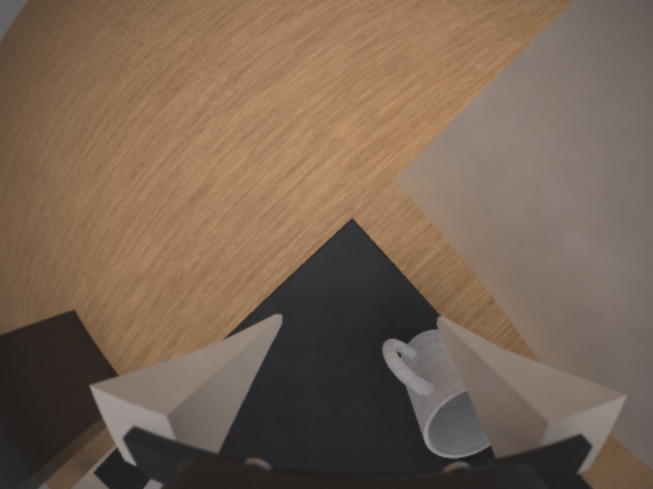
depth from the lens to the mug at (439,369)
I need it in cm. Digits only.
18.4

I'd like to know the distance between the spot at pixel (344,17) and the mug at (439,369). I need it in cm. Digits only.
114.5

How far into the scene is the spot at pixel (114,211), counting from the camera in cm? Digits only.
97.1

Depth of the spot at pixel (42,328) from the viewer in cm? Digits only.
79.5

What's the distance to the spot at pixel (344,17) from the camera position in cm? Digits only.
84.3

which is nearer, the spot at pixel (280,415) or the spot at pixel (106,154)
spot at pixel (280,415)

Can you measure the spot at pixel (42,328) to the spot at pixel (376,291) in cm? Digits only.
144.5

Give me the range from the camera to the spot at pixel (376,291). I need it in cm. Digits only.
25.8

